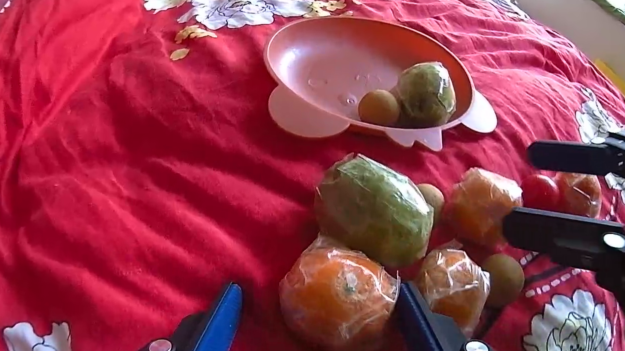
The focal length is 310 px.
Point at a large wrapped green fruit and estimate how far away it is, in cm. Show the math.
Pixel: (373, 210)
Endpoints: (320, 181), (429, 240)
Span in pixels = √((429 − 320)² + (240 − 181)²) = 124 px
True span ≈ 5.2 cm
Distance from the camera = focal length × true span ÷ span in pixels = 310 × 5.2 ÷ 124 = 13.0 cm
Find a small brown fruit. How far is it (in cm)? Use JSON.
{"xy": [378, 106], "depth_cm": 17.6}
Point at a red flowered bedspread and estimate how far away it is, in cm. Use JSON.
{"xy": [117, 155], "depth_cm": 16.3}
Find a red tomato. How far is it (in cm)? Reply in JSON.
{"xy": [540, 191], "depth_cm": 15.5}
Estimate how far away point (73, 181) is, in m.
0.141
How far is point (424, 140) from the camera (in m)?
0.165
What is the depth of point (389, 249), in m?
0.119
